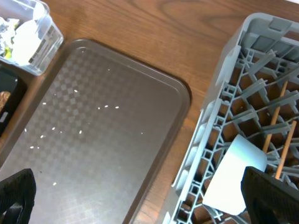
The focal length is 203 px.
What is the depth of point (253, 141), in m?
0.377
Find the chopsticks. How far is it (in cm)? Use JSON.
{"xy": [275, 115], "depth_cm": 36.9}
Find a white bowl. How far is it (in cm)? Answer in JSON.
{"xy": [231, 174], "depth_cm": 25.4}
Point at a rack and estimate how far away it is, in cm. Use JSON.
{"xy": [234, 93], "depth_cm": 38.9}
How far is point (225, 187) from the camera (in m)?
0.254
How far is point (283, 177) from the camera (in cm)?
35.2
